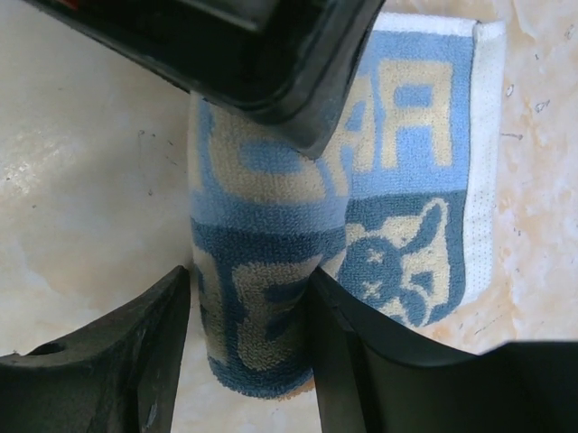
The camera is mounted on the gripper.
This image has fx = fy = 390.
Measure the sideways offset of the towel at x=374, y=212 from the jaws. A rough figure will do.
Right: 2 inches.
please estimate depth for the towel
A rough figure will do.
Roughly 6 inches.
